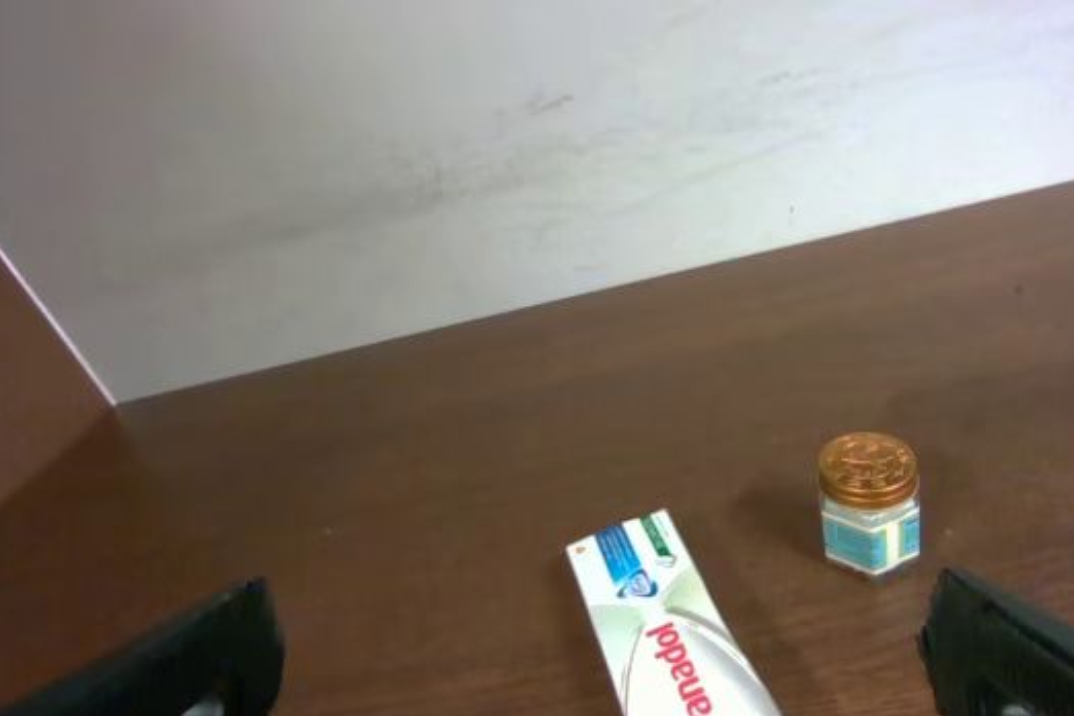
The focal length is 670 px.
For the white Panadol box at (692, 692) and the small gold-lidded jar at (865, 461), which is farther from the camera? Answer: the small gold-lidded jar
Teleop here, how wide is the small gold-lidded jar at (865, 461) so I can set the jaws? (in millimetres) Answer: 39 mm
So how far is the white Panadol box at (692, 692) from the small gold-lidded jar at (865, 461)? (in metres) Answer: 0.116 m
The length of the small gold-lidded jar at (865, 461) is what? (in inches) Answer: 2.4 in
